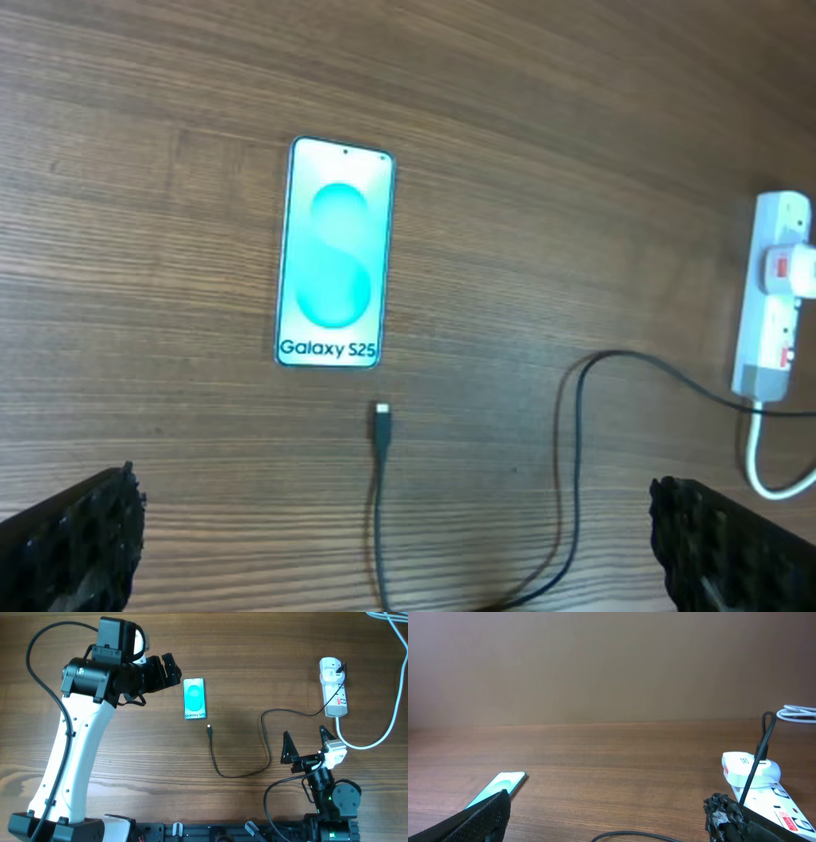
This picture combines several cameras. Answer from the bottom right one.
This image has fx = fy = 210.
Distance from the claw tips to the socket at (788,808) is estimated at 0.30 m.
